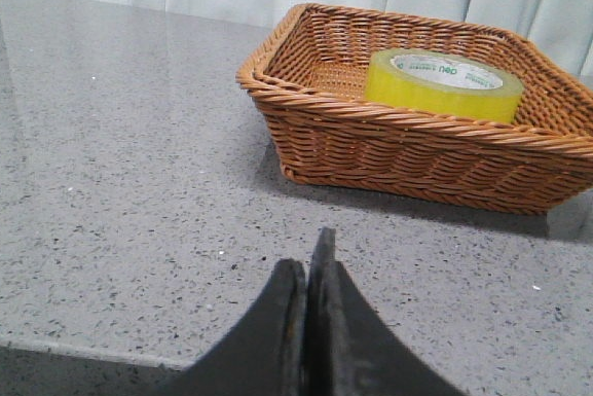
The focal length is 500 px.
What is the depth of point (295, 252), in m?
0.26
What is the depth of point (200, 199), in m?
0.29
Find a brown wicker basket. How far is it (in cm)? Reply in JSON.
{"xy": [567, 138], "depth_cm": 26.8}
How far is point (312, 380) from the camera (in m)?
0.09
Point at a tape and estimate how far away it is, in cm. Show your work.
Pixel: (414, 78)
Edges: (368, 72), (521, 95)
Apparent span = √((521 - 368)² + (95 - 72)²) = 155 px
Real span ≈ 10.4 cm
Depth = focal length × real span / apparent span = 500 × 10.4 / 155 = 33.5 cm
